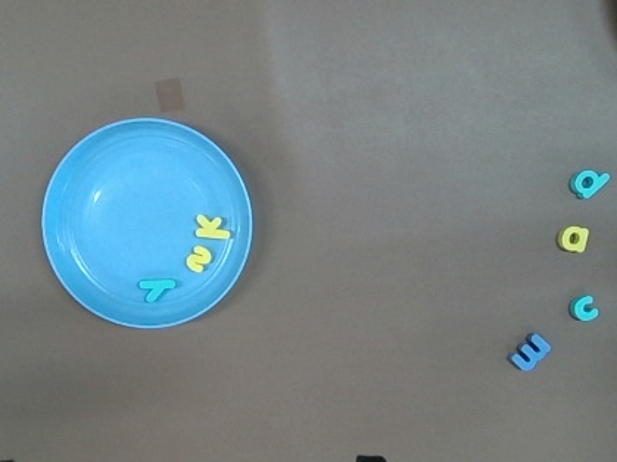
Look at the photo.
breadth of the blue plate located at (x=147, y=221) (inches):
8
